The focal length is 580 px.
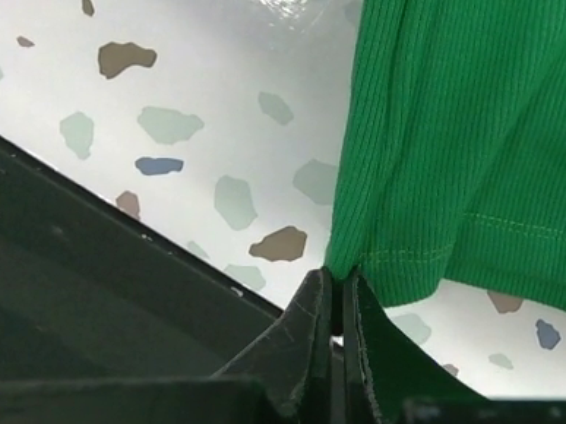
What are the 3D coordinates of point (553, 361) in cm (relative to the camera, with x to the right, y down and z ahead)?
(8.9, 4.9, 18.0)

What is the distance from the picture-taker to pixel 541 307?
6.79 inches

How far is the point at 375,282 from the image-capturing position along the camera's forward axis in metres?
0.165

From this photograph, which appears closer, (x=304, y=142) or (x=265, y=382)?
(x=265, y=382)

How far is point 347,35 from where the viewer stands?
6.04 inches

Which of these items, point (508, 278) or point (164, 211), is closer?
point (508, 278)

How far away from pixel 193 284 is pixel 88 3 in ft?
0.307

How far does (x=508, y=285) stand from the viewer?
0.168 m

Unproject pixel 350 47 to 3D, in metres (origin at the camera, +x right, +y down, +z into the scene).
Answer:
(0.018, -0.044, 0.155)

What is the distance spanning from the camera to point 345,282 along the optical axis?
132 mm

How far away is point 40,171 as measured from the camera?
7.85 inches

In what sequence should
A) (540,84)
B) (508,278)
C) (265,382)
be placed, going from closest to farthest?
(265,382), (540,84), (508,278)

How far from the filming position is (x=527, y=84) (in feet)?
0.457

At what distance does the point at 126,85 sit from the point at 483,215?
0.113m

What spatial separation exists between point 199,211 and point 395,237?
0.066 metres

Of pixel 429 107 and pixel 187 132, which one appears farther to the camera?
pixel 187 132

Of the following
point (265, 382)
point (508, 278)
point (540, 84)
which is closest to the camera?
point (265, 382)

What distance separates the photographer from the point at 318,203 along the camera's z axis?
17.8 cm

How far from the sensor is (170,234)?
0.198 m

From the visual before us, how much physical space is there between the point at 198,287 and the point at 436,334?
0.270 ft

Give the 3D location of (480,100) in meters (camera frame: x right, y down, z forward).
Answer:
(0.051, -0.029, 0.144)

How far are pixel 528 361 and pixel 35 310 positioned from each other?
0.589ft

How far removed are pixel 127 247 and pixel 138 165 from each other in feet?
0.100
